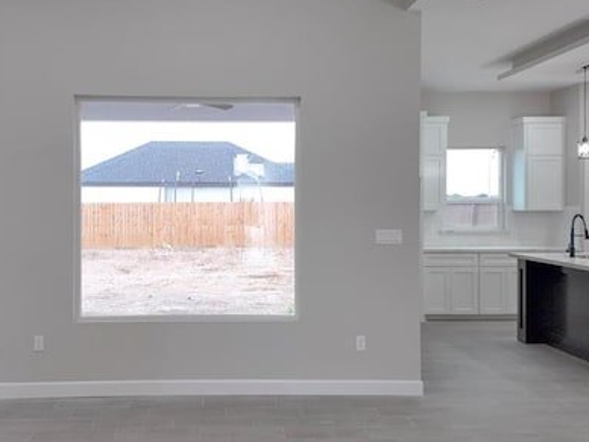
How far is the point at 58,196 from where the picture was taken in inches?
170

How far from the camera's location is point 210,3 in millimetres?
4454

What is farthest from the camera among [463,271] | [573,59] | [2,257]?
[463,271]

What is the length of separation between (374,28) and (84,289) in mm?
3011

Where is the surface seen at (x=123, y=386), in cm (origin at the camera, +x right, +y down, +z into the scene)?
(-130, 126, 444)

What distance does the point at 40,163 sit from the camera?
14.1ft

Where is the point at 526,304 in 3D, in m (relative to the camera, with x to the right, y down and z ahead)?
(2.42, 0.88, 6.67)

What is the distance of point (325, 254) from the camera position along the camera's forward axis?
466cm

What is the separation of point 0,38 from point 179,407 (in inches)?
119

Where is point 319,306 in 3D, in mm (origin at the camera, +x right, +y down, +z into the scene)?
(184, 652, 4662)

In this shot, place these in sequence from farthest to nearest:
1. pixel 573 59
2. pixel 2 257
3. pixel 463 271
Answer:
pixel 463 271
pixel 573 59
pixel 2 257

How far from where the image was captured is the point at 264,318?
4641 millimetres

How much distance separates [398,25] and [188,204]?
2129 millimetres

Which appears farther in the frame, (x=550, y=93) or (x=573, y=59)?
(x=550, y=93)

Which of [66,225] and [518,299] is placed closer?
[66,225]

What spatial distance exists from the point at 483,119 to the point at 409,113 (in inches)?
157

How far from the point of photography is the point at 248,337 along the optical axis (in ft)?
15.1

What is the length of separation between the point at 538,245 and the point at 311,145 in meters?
4.92

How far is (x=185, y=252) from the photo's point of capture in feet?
15.6

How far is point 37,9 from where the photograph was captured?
4.24 metres

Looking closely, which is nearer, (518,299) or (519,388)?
(519,388)

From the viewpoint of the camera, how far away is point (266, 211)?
4.80 metres

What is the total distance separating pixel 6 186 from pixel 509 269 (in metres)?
6.02
